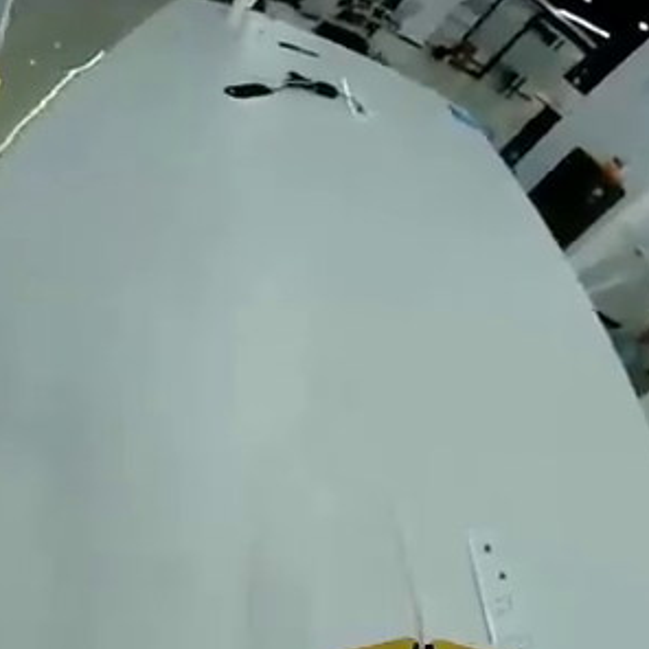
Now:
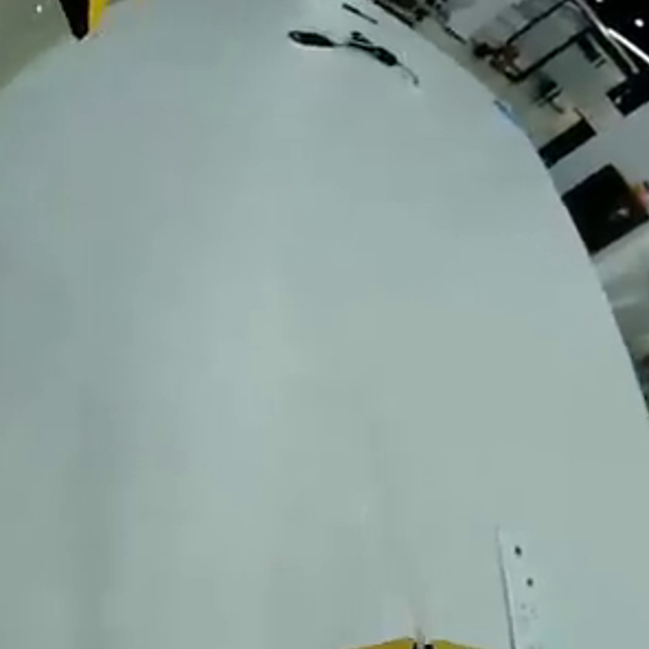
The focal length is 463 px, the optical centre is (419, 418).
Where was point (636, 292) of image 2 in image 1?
[622, 271]
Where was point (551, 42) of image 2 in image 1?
[506, 33]
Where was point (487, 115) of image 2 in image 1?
[443, 124]
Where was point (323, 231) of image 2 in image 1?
[273, 281]
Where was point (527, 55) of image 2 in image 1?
[485, 49]
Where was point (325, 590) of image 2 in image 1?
[302, 603]
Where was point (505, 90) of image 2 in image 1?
[465, 91]
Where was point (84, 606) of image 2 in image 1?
[100, 635]
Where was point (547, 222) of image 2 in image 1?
[514, 222]
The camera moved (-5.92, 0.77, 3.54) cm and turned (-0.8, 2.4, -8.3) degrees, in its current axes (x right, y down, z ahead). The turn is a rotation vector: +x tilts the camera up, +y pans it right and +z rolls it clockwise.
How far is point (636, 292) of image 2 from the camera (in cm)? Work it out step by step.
In image 1: (622, 271)
Lens distortion: too large to triangulate
Depth by eye ≈ 252.3 cm
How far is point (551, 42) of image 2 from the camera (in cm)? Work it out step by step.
In image 1: (506, 33)
Lens distortion: too large to triangulate
Depth by eye ≈ 405.9 cm
